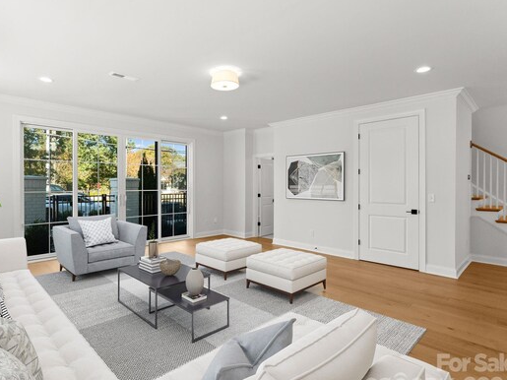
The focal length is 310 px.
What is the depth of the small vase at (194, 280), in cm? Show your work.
Edges: (194, 268), (194, 296)
Real size ~ 23.2 cm
Size in the image = 296 - 268 = 28 px
Depth = focal length * real size / size in the image = 310 * 23.2 / 28 = 256.9 cm
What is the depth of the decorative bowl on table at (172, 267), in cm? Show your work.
Edges: (160, 266), (181, 266)
Real size ~ 20.6 cm
Size in the image = 181 - 160 = 21 px
Depth = focal length * real size / size in the image = 310 * 20.6 / 21 = 304.1 cm
